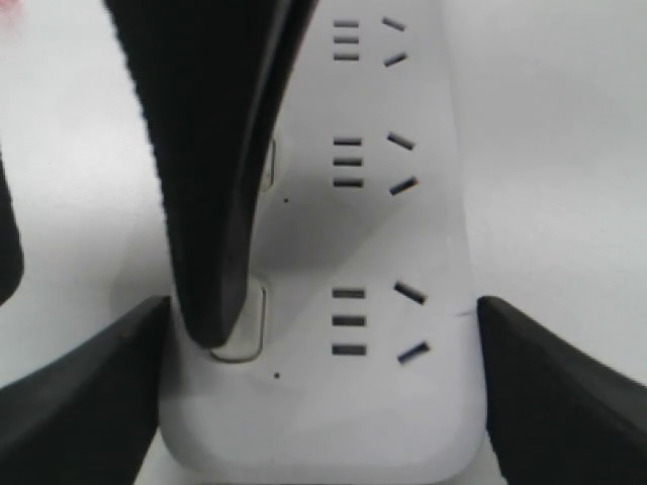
[request] My fingers vs the switch seen at [253, 324]: how far apart, left to right, in centimetres? Answer in JSON. Count right as positive.
[reply] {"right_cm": -1.7}
[request] Looking at this photo, what's the depth of the switch seen at [253, 324], in centimetres? Answer in JSON.
[reply] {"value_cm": 11.0}
[request] Determine the vertical component, in the gripper camera image, of the switch seen at [253, 324]'s offset from the gripper's pointing line. Measure in centimetres. Answer in JSON. Use signs: + is down.
[reply] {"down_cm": -1.1}
